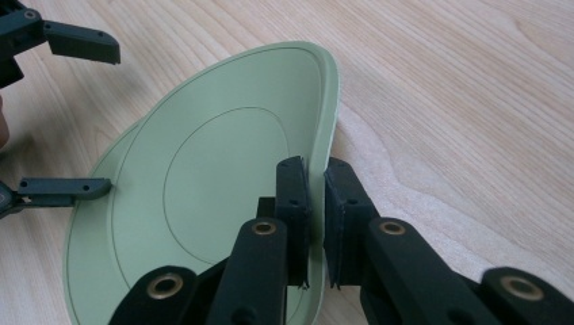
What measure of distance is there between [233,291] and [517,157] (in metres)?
0.150

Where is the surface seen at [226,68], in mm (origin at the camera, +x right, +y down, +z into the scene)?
(-36, -57, 179)

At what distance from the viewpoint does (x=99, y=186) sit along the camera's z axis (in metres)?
0.166

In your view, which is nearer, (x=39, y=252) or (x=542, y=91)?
(x=542, y=91)

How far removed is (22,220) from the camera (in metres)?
0.209

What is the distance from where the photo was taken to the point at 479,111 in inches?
5.92

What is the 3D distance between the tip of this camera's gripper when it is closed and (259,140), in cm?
5.1

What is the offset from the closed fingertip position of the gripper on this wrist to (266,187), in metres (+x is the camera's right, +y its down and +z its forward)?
(-0.018, 0.005, 0.027)

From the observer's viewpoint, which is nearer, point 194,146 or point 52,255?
point 194,146

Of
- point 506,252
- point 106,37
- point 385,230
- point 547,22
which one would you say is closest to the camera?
point 385,230

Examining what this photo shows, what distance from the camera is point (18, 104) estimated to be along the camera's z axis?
0.831ft

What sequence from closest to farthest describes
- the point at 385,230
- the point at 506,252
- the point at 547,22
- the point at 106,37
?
the point at 385,230
the point at 506,252
the point at 547,22
the point at 106,37

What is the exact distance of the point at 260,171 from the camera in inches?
5.73

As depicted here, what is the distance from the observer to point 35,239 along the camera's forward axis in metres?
0.200

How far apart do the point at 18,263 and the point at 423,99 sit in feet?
0.911

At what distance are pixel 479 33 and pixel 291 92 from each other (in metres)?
0.113

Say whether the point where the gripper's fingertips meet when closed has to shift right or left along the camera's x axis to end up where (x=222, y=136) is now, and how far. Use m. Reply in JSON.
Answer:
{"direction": "left", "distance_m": 0.045}

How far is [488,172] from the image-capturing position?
140mm

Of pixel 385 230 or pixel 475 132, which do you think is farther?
pixel 475 132

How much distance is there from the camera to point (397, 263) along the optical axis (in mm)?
58

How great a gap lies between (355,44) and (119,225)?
17.9 cm

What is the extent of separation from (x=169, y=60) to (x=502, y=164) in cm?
22.2

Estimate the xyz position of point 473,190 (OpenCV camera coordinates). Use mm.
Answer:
(89, 13, 140)

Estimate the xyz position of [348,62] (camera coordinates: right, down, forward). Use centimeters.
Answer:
(3.8, -6.1, 18.0)

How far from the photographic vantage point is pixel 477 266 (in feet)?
0.425

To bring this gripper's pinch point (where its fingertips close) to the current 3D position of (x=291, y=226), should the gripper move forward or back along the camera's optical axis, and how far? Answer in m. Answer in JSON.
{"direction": "back", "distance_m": 0.037}

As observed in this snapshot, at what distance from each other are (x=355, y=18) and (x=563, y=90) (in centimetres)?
11.7
